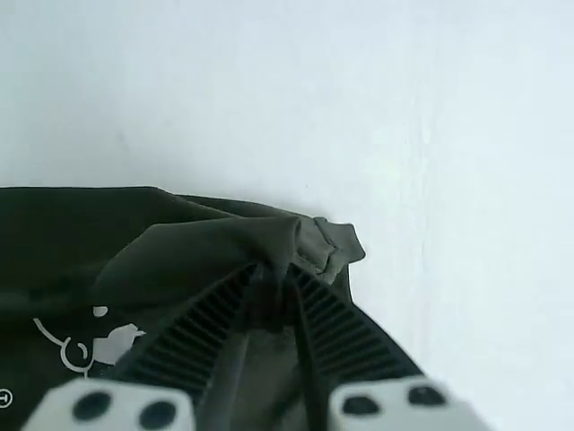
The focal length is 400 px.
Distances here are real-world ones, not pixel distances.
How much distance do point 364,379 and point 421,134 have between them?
241mm

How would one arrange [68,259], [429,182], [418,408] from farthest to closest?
[429,182], [68,259], [418,408]

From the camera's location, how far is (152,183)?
28.6 cm

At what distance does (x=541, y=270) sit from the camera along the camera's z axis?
0.281m

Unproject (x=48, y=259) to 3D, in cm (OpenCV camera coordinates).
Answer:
(-15.4, 2.7, 25.1)

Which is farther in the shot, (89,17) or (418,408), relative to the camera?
(89,17)

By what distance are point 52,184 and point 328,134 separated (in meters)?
0.198

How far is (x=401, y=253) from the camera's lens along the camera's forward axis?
28.1 centimetres

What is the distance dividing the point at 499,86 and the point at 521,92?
1.7 cm

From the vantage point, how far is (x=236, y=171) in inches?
11.32

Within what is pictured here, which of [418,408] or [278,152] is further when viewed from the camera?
[278,152]

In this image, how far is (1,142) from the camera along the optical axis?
0.287 meters

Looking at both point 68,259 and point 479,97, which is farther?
point 479,97

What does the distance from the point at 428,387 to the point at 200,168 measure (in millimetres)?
239

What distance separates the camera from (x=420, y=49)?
0.992ft

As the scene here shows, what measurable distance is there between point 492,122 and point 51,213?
1.003ft

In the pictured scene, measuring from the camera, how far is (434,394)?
7.6 cm

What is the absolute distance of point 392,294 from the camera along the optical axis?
10.92 inches

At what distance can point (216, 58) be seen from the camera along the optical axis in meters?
0.299

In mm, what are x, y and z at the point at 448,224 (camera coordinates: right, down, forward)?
(106, 6, 284)

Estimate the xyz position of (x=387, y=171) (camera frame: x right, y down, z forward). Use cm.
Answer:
(6.5, -3.1, 28.9)

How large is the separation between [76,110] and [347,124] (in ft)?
0.640

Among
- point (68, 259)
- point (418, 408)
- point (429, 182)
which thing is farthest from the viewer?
point (429, 182)
